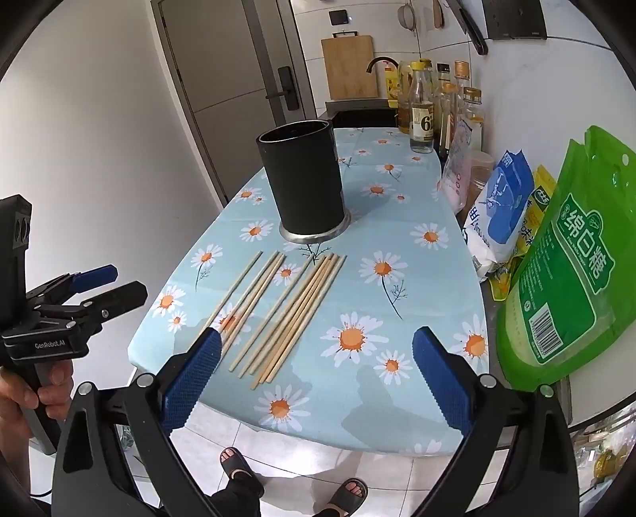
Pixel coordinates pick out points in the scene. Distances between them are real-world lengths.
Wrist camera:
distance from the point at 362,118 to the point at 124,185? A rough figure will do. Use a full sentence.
A string stretched from the point at 362,118 to the point at 124,185 would measure 139 cm.
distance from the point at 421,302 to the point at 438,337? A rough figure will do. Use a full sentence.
A string stretched from the point at 421,302 to the point at 438,337 would measure 5 cm.
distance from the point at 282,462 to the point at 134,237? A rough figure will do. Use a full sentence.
A string stretched from the point at 282,462 to the point at 134,237 would measure 146 cm.
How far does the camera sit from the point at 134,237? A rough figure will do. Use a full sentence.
The point at 134,237 lies at roughly 118 cm from the camera.
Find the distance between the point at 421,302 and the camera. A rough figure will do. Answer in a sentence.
The distance between the camera and the point at 421,302 comes out to 26 cm.
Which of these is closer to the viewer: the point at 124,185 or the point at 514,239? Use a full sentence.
Between the point at 514,239 and the point at 124,185, the nearer to the camera turns out to be the point at 514,239.
